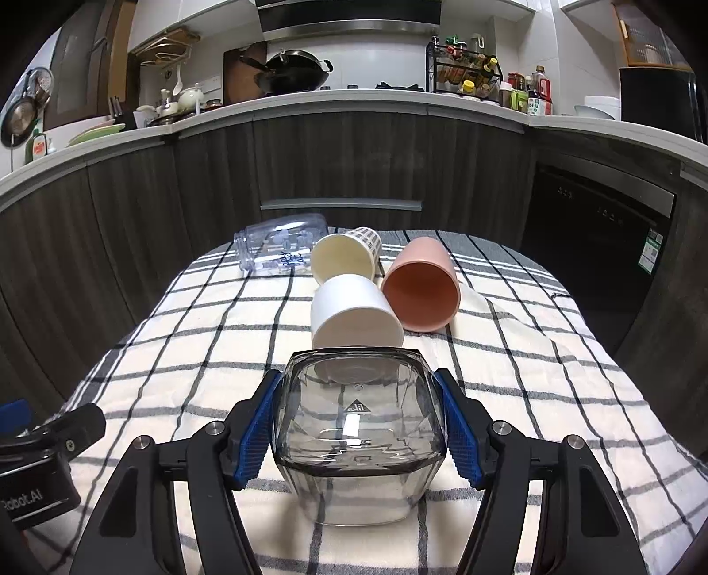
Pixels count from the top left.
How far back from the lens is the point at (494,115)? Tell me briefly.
Estimated at 662 millimetres.
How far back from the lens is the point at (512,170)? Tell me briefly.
Estimated at 782 millimetres.
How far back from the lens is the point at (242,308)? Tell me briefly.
Estimated at 292 millimetres.
